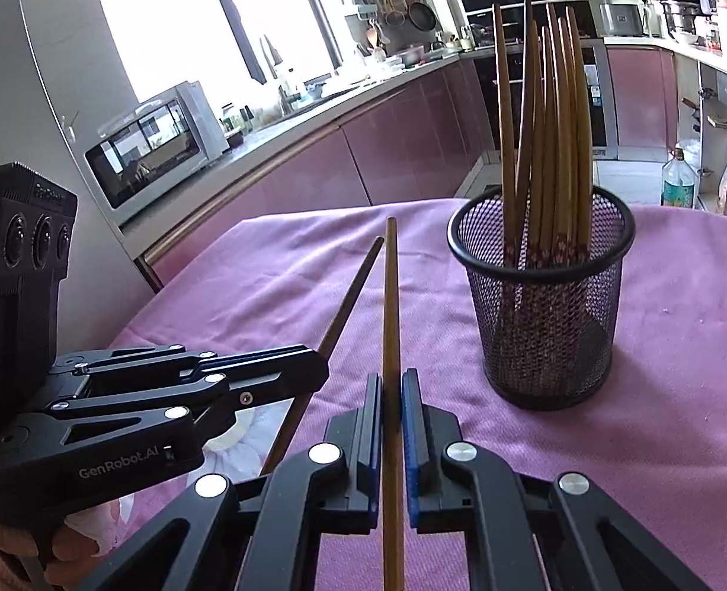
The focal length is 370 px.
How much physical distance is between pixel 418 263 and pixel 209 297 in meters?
0.269

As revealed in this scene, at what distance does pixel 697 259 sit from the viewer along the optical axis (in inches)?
7.59

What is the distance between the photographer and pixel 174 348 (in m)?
0.161

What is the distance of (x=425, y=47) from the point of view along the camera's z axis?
7.065ft

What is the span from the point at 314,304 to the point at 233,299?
0.421ft

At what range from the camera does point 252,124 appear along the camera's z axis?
1405 millimetres

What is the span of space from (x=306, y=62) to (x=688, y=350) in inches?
92.32

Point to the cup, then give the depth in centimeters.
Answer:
(550, 310), 13.4 centimeters

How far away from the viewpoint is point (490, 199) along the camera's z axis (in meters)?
0.185

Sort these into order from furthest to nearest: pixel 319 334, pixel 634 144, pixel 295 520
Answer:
pixel 634 144 → pixel 319 334 → pixel 295 520

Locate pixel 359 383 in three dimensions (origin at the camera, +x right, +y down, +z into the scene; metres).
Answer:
(-0.003, 0.060, 0.243)

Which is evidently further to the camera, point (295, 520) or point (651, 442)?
point (651, 442)

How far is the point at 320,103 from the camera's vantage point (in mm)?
1496

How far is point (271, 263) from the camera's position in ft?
1.450

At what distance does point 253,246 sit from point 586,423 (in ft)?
1.501

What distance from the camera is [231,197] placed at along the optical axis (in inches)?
30.21

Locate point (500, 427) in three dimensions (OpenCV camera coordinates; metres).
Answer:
(0.074, 0.073, 0.179)

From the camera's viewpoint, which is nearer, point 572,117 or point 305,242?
point 572,117

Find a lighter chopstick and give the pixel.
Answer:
[390,310]
